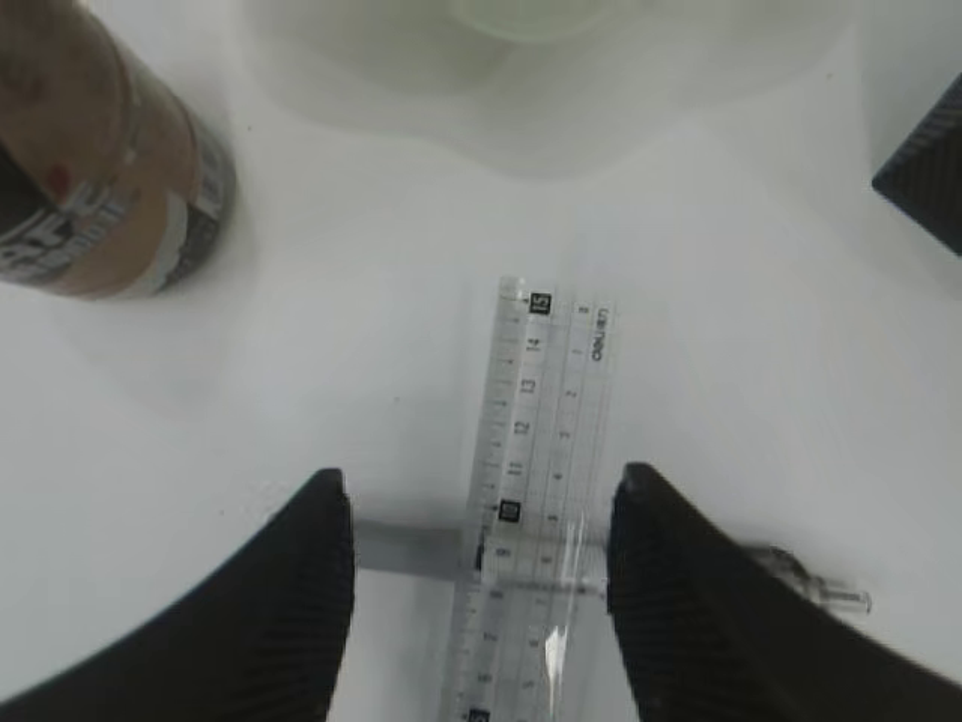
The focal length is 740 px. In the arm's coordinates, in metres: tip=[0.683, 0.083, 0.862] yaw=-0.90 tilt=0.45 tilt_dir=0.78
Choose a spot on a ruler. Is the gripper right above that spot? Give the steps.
Ruler: at (532, 560)
Going straight down, the gripper lands at: (485, 438)
Offset right in the image: about 0.011 m
Offset up in the image: about -0.029 m
Image right, in the arm's axes = (cos(yaw), sin(yaw)) = (cos(-0.90), sin(-0.90)) = (0.622, -0.783)
Image up, in the arm's axes = (-sin(yaw), cos(yaw)) = (0.783, 0.622)
Move = offset right * image right + offset up * image up = 0.011 * (0.622, -0.783) + (-0.029) * (0.783, 0.622) = (-0.016, -0.027) m
Goal = tip + move = (0.683, 0.083) + (-0.016, -0.027) = (0.667, 0.056) m
Length of the move = sqrt((-0.016)^2 + (-0.027)^2) = 0.031 m
Lined up (within 0.02 m)? 0.031 >= 0.02, so no
